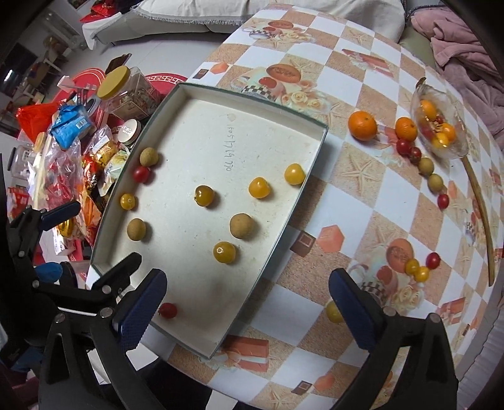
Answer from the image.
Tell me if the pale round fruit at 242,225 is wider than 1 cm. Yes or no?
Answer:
yes
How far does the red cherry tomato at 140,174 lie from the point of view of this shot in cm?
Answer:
22.1 cm
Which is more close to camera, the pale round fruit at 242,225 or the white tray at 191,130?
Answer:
the pale round fruit
